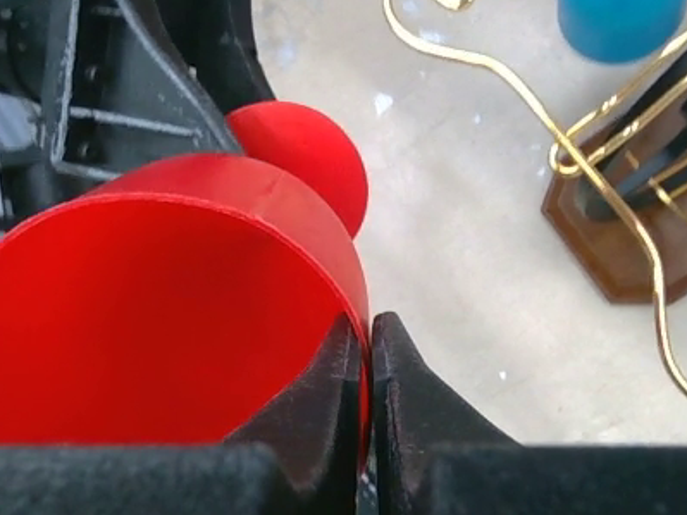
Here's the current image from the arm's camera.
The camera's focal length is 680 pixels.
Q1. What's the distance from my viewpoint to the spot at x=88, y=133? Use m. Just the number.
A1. 0.261

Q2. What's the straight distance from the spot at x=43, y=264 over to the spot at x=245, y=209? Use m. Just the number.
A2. 0.053

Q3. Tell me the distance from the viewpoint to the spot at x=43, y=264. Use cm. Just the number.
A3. 14.7

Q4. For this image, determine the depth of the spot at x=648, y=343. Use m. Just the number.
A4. 0.494

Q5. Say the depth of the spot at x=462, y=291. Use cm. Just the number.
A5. 54.5

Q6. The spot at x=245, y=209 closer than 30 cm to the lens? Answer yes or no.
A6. yes

